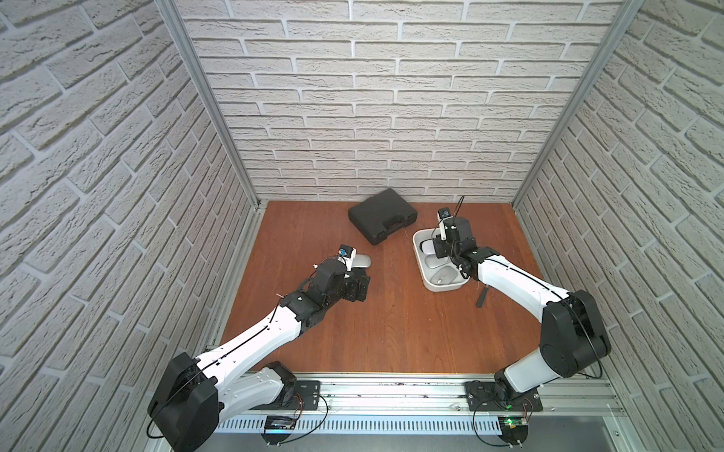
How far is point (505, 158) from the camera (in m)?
1.091
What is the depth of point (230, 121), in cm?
97.2
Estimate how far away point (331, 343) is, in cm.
84.7
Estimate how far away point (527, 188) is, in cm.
116.1
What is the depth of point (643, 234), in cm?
67.2
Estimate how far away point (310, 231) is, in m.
1.130
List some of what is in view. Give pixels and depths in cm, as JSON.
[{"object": "black plastic tool case", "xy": [377, 216], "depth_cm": 111.7}]
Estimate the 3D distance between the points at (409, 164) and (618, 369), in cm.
91.4
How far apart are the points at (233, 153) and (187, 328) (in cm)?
62.8
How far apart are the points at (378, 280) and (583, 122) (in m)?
0.852
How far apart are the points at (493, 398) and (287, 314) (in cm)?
61.1
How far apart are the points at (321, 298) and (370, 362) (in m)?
0.336
